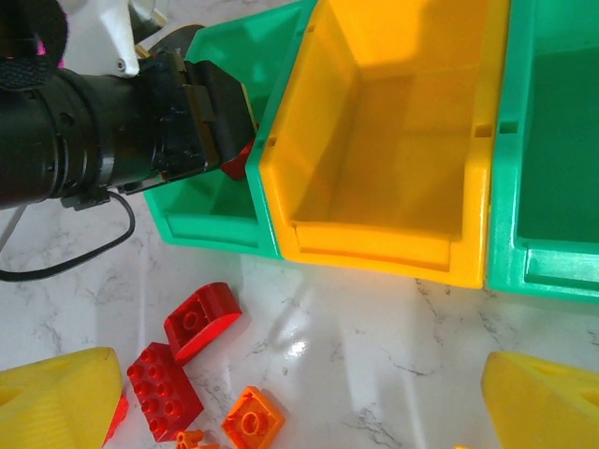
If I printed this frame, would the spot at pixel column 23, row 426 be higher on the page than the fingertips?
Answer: no
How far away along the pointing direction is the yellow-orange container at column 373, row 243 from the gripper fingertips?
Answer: roughly 11.3 centimeters
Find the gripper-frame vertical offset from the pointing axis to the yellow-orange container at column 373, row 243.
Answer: down: 2.2 centimeters
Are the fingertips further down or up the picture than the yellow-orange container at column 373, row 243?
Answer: down
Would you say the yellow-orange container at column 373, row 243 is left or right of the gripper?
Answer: right
